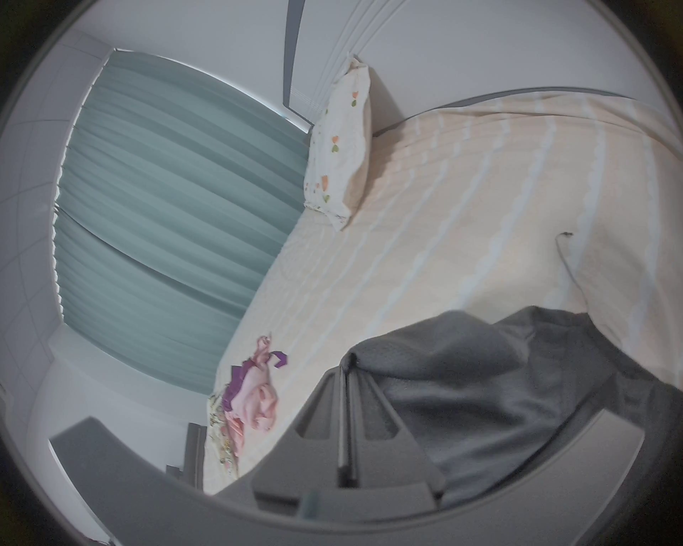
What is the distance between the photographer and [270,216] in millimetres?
1332

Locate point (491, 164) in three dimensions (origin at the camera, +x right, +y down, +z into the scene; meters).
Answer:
(0.212, -0.154, 0.189)

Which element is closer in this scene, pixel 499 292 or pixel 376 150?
pixel 499 292

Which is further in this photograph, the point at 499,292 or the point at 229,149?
the point at 229,149

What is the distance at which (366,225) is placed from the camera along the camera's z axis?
383 millimetres

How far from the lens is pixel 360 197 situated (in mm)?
444

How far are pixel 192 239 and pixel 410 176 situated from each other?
155.5 cm

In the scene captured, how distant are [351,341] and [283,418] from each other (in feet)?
0.80

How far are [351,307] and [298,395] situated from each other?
0.664 ft

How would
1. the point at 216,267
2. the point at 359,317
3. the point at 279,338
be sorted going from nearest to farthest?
the point at 359,317, the point at 279,338, the point at 216,267

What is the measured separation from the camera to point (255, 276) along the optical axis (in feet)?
4.88

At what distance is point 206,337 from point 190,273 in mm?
674

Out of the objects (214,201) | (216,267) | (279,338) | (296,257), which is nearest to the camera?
(279,338)

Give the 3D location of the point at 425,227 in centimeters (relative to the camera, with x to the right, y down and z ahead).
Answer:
(12.3, -6.6, 25.0)

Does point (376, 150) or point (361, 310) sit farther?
point (376, 150)

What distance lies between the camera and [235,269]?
1.41 metres

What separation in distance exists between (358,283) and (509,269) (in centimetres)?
22.6

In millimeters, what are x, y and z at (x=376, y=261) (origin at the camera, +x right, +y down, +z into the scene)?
(61, -19, 306)

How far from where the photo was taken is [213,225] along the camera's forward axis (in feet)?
3.97

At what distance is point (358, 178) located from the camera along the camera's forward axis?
421 millimetres

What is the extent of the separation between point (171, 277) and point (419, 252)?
184.5 centimetres

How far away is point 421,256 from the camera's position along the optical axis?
0.769ft

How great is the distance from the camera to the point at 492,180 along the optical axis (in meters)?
0.18
